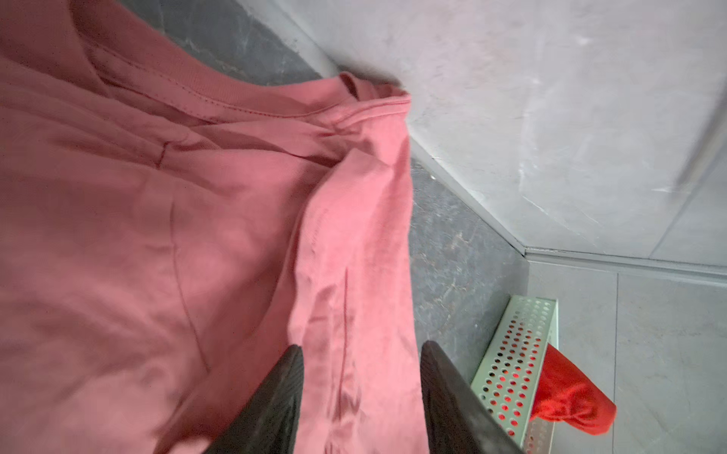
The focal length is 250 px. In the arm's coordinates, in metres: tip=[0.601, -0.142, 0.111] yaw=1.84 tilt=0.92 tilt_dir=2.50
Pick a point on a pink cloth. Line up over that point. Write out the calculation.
Pink cloth: pixel (205, 202)
Going straight down, the gripper lands at: (285, 325)
Offset right in the image ≈ -0.034 m
Offset up in the image ≈ 0.058 m
Image right, in the arm's axes = (cos(yaw), sin(yaw)) = (cos(1.84), sin(1.84)) = (-0.266, 0.964)
Image up, in the arm's axes = (-sin(yaw), cos(yaw)) = (-0.964, -0.266)
Move = offset right · image right + offset up · image up = -0.034 · (-0.266, 0.964) + 0.058 · (-0.964, -0.266) = (-0.047, -0.048) m
Target = tip + move = (0.601, -0.142) + (-0.047, -0.048) = (0.554, -0.190) m
Distance to move = √((-0.047)² + (-0.048)²) = 0.067 m
Lined up before the move (within 0.02 m)? 0.067 ≥ 0.02, so no
